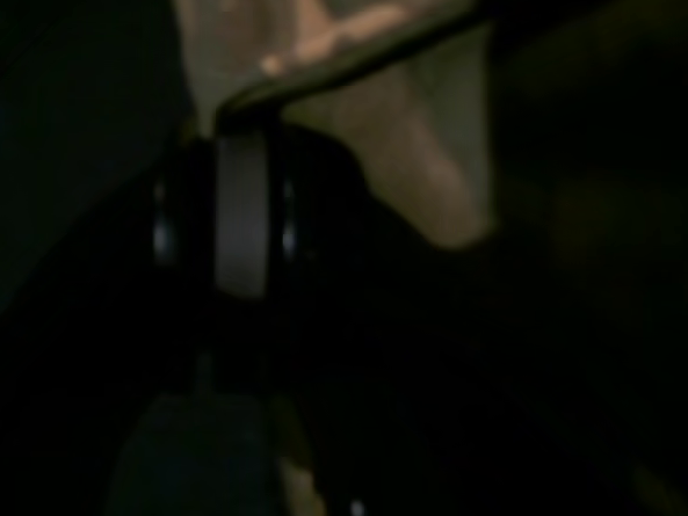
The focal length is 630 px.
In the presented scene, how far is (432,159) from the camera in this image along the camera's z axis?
0.121 meters

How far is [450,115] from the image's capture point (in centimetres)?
11.9

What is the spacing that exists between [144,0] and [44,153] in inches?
3.17

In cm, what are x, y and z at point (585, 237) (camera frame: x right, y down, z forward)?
(3.6, -0.4, 10.6)

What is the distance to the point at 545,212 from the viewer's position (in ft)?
0.358

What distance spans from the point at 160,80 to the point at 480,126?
0.372 feet

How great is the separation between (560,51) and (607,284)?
3.7 centimetres

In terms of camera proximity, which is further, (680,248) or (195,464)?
(195,464)

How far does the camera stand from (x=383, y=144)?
0.127 meters

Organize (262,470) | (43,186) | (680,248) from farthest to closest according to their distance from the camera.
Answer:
1. (43,186)
2. (262,470)
3. (680,248)

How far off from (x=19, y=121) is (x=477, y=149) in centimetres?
21.0

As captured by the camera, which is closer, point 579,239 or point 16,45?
point 579,239

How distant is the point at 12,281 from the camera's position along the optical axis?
250 mm

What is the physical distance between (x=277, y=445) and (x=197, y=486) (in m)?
0.037

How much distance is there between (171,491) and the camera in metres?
0.184

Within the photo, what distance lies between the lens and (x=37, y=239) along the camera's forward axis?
9.37 inches

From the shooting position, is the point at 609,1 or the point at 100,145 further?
the point at 100,145

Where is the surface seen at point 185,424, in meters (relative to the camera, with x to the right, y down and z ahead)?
(-0.046, 0.048, 0.180)

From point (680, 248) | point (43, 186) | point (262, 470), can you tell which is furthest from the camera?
point (43, 186)

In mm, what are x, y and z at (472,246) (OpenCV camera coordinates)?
(22, -2, 117)

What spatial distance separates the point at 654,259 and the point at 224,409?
0.110 meters

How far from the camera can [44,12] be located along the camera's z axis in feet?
0.761

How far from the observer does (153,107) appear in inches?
7.49
